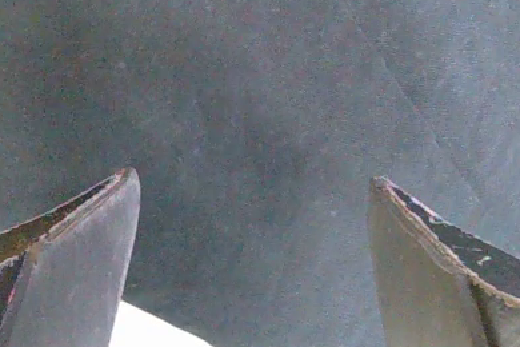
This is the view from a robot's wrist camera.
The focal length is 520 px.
What's the approach-axis offset to the black cloth at (315,2) from the fingertips? (in cm) A rough figure will do. Format: JSON
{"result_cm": 7}
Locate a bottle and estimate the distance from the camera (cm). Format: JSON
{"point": null, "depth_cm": null}
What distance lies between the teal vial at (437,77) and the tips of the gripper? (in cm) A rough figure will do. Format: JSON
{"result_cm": null}
